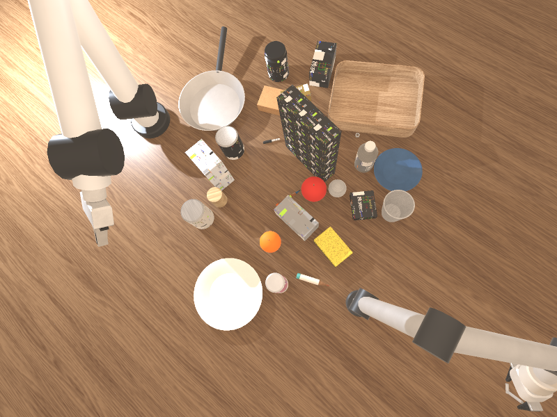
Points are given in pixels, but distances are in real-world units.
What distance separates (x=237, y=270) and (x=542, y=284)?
887mm

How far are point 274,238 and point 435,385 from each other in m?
0.60

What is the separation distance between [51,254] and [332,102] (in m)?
1.10

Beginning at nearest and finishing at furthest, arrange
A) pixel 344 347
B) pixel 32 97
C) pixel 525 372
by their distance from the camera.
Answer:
pixel 525 372, pixel 344 347, pixel 32 97

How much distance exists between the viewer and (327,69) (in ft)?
3.68

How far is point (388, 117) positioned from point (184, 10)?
0.92 metres

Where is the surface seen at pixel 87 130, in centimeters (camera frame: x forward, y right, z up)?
(71.4, -41.0, 16.8)

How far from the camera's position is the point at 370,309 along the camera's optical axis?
76.5cm

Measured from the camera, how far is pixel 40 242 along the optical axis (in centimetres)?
115.0

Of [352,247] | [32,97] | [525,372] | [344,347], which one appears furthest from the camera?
[32,97]

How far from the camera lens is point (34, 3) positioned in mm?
694

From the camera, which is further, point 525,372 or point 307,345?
point 307,345

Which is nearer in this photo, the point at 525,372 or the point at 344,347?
the point at 525,372

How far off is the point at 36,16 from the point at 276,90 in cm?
68.2

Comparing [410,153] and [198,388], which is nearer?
[198,388]

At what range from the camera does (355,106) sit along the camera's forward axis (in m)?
1.15

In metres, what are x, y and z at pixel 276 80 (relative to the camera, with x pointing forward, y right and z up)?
(1.196, -0.006, 0.461)

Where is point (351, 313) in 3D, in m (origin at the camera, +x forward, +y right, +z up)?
(0.954, 0.210, -0.300)

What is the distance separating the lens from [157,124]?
118.1 centimetres

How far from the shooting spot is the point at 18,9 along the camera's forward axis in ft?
4.74

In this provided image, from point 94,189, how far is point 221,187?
42.6cm

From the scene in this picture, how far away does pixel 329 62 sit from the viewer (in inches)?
44.35

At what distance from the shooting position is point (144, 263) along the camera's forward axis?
1091mm
